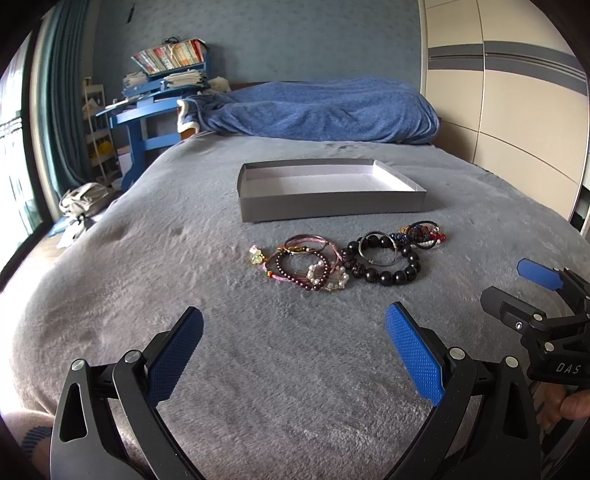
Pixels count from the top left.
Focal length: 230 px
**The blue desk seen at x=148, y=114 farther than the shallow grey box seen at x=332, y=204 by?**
Around 0.84 metres.

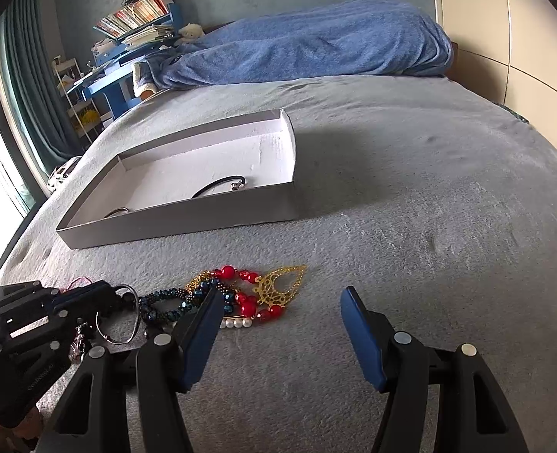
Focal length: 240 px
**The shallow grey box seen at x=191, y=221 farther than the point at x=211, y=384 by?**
Around 0.08 metres.

